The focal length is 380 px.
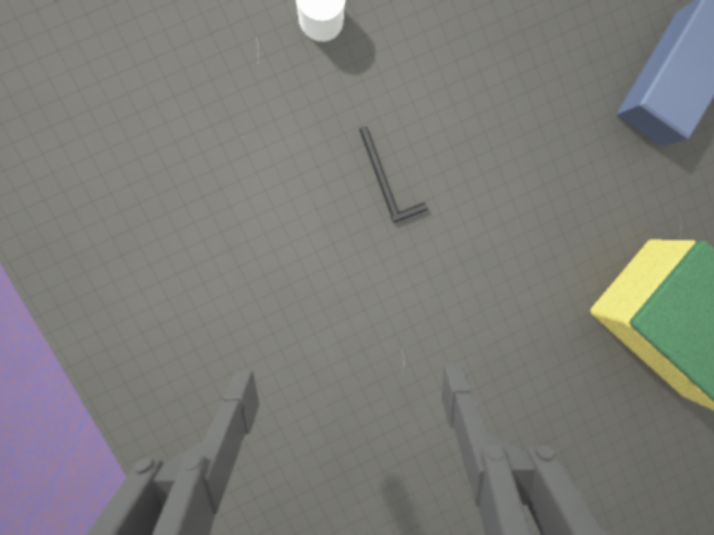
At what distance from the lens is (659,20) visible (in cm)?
25.0

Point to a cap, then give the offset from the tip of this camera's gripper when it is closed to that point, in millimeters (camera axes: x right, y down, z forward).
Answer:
[322, 18], offset (-16, -187, 51)

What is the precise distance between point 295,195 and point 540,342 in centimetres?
19.5

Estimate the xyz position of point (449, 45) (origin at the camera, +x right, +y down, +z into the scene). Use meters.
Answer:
(0.059, -0.141, 0.242)

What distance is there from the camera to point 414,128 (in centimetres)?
24.5

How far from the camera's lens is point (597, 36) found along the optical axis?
0.248 meters

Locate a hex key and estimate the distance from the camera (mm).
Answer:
[384, 183], 242 mm

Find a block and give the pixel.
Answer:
(684, 72)

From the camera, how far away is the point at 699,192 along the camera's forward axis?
263 mm

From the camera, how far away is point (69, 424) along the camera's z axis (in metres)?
0.906

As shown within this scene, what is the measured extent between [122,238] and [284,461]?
0.177 meters

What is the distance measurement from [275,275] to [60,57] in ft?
0.580

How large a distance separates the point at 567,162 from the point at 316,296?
19.0 centimetres

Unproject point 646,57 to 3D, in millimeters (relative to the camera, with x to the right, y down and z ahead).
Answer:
(193, -140, 252)

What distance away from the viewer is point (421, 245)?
252 mm

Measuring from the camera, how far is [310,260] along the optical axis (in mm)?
247

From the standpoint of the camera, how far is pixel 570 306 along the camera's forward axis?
26.3 cm

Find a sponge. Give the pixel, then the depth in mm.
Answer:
(699, 326), 228 mm
